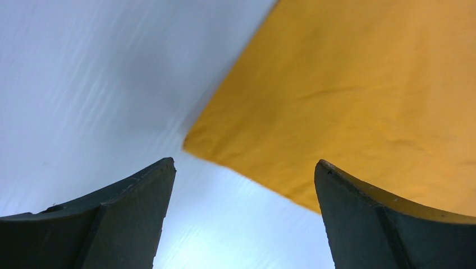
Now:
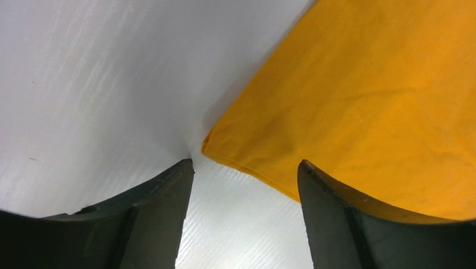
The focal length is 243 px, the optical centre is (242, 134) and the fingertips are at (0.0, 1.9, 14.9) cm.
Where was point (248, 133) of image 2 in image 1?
[221, 132]
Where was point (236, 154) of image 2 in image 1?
[212, 150]
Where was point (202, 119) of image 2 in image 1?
[181, 121]
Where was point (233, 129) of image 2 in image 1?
[207, 129]
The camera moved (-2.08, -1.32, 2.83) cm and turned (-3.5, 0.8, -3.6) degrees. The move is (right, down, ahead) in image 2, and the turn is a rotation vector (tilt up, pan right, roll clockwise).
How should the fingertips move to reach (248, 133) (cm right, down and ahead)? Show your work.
In image 1: (221, 132)
Lens distortion: small
Corrected for the turn = (221, 132) rotated by (3.5, -0.8, 3.6) degrees = (218, 116)
Parallax in x = 218 - 248 = -30 px
Pixels from centre = 218 - 242 = -24 px
Depth = (focal length · move right - pixels from centre · move ahead) / parallax = (243 · (-2.08) - (-24) · 2.83) / (-30) = (-505.44 - (-67.92)) / (-30) = -437.52 / (-30) = 14.6 cm
Right of the camera = (x - centre x) · depth / focal length = (248 - 242) · 14.6 / 243 = 0.4 cm
Down from the camera = (y - centre y) · depth / focal length = (133 - 134) · 14.6 / 243 = -0.1 cm
Offset = (right, down, depth) - fingertips = (0.4, -0.1, 14.6) - (0.0, 1.9, 14.9) = (0.4, -2.0, -0.3) cm
If I closed now, would that point be between the fingertips? maybe
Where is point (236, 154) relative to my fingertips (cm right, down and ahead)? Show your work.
In image 1: (212, 150)
Lens distortion: small
Corrected for the turn = (212, 150) rotated by (3.5, -0.8, 3.6) degrees = (208, 133)
Parallax in x = 208 - 236 = -28 px
Pixels from centre = 208 - 242 = -34 px
Depth = (focal length · move right - pixels from centre · move ahead) / parallax = (243 · (-2.08) - (-34) · 2.83) / (-28) = (-505.44 - (-96.22)) / (-28) = -409.22 / (-28) = 14.6 cm
Right of the camera = (x - centre x) · depth / focal length = (236 - 242) · 14.6 / 243 = -0.4 cm
Down from the camera = (y - centre y) · depth / focal length = (154 - 134) · 14.6 / 243 = 1.2 cm
Offset = (right, down, depth) - fingertips = (-0.4, 1.2, 14.6) - (0.0, 1.9, 14.9) = (-0.4, -0.7, -0.3) cm
If I closed now, would that point be between the fingertips? yes
